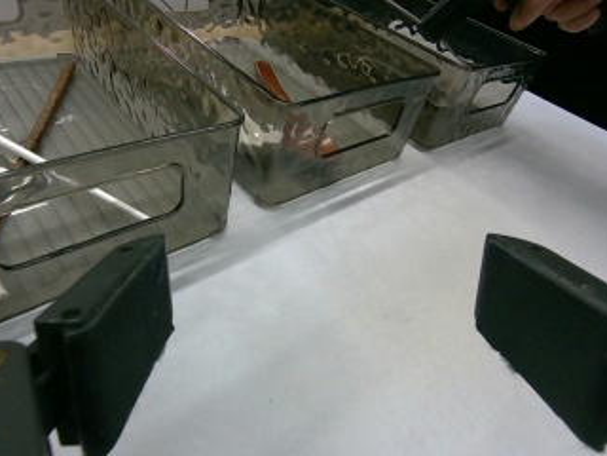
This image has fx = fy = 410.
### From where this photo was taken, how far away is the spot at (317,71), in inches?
approx. 16.1 in

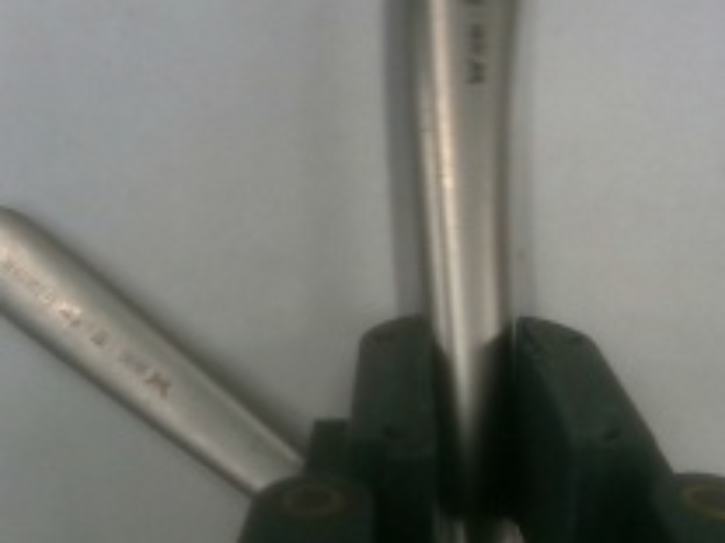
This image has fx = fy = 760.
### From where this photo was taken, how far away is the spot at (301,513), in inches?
approx. 2.5 in

